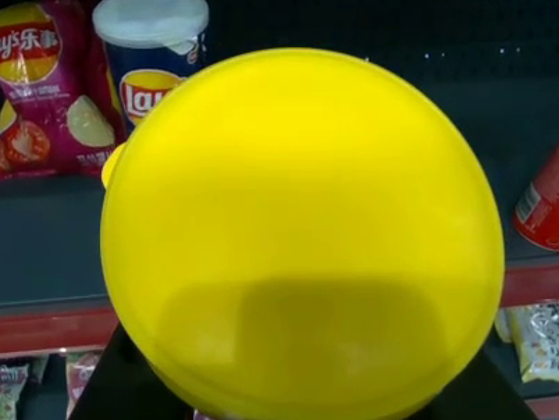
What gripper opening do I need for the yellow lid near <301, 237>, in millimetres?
63 mm
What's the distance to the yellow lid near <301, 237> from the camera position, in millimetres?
68 mm
